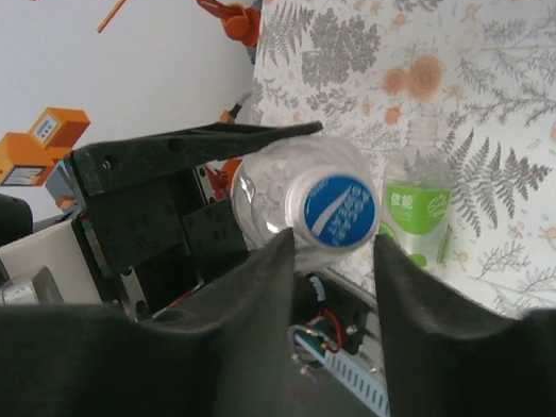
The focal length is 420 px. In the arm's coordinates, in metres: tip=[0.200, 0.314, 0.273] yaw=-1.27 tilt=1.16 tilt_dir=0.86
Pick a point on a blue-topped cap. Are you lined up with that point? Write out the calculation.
Blue-topped cap: pixel (333, 211)
Going straight down, the gripper lands at: (333, 240)
Gap right in the picture ≈ -0.002 m
Gap up in the picture ≈ 0.010 m
Picture right, in the arm's axes = (cos(yaw), sin(yaw)) = (cos(-1.27), sin(-1.27)) = (0.296, -0.955)
Picture up, in the arm's axes = (-sin(yaw), cos(yaw)) = (0.955, 0.296)
Move = gap right × picture right + gap up × picture up = -0.002 × (0.296, -0.955) + 0.010 × (0.955, 0.296) = (0.009, 0.005) m
Goal = tip + move = (0.200, 0.314) + (0.009, 0.005) = (0.209, 0.319) m
Distance to move = √(0.009² + 0.005²) = 0.010 m
Lined up (within 0.02 m)? 0.010 < 0.02, so yes
